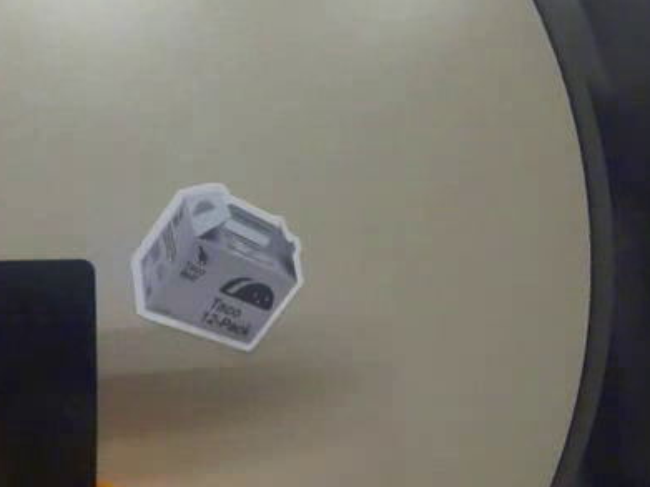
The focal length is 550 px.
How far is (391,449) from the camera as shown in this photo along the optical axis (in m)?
0.166

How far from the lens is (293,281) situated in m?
0.151

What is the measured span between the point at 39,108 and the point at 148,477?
4.69 inches

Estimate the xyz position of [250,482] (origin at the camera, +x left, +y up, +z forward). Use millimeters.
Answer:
(15, -77, 142)

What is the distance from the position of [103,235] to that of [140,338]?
3.2cm

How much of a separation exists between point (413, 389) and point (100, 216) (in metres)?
0.115

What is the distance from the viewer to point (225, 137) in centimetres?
14.6

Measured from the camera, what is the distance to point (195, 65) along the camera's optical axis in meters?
0.145

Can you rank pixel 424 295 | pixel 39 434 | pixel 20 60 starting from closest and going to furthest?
1. pixel 39 434
2. pixel 20 60
3. pixel 424 295

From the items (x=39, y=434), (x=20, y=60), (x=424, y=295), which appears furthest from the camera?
(x=424, y=295)

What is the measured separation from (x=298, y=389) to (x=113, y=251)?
69 millimetres

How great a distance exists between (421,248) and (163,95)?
9.5cm

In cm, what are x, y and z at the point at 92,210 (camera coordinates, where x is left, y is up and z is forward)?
(5.9, 1.0, 12.7)

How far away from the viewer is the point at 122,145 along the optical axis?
133 millimetres

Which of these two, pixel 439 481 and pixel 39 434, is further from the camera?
pixel 439 481

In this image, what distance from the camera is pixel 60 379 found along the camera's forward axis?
0.081 meters

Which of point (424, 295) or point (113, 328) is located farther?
point (424, 295)

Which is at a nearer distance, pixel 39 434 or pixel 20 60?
pixel 39 434

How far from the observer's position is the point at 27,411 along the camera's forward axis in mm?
78

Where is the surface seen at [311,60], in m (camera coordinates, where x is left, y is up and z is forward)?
(-0.001, 0.063, 0.163)

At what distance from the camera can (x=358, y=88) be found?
169mm

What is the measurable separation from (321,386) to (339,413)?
12mm

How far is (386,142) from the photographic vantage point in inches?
6.74
